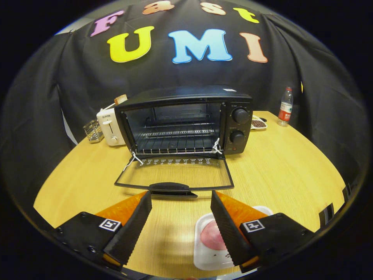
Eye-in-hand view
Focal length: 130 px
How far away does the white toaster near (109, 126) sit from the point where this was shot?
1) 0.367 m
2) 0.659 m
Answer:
1)
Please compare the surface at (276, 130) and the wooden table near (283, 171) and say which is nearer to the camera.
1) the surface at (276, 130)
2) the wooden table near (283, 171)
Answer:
2)
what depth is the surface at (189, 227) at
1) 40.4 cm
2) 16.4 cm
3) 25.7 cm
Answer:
2)
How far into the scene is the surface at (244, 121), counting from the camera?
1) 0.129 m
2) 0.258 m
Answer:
2)
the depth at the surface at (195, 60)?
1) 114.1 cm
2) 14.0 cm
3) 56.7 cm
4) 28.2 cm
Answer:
3)
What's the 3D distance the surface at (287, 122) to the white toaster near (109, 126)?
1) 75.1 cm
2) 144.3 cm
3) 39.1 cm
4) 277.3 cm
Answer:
1)
